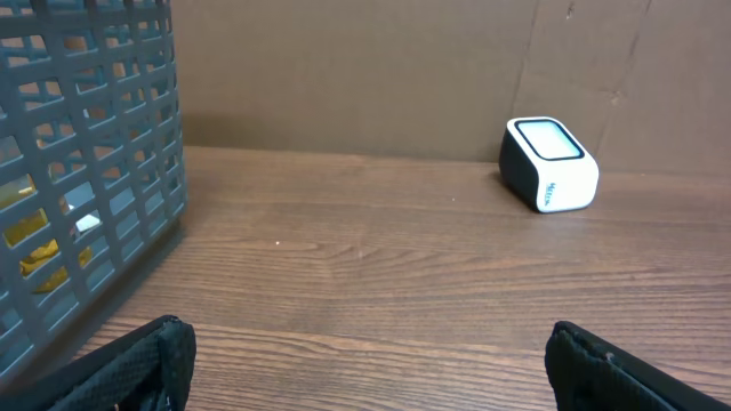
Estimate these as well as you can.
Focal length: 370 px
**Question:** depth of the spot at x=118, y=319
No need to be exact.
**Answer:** Looks like 31 centimetres.

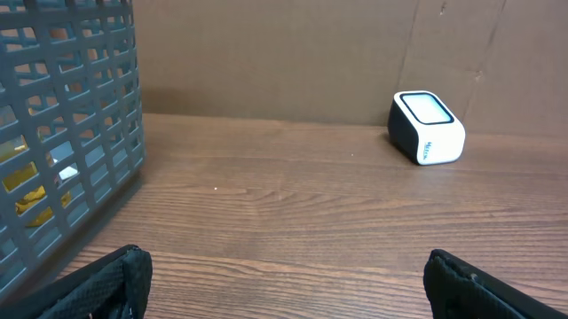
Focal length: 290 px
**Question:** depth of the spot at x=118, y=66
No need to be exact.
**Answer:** Looks like 30 centimetres.

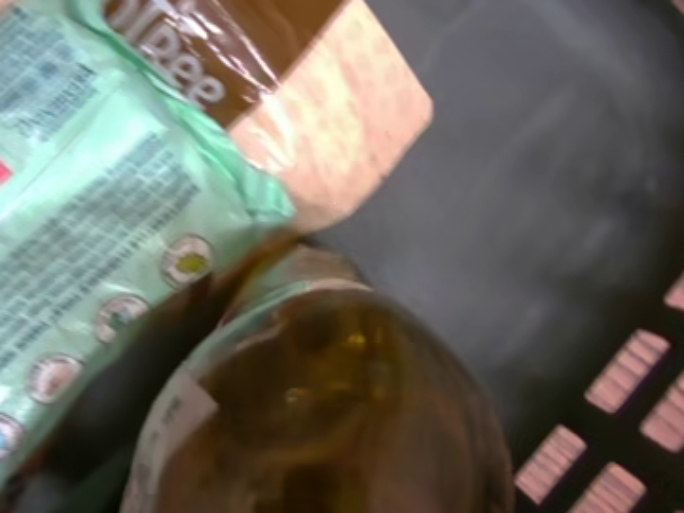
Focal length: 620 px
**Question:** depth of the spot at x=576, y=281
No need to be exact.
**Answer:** Looks like 20 centimetres.

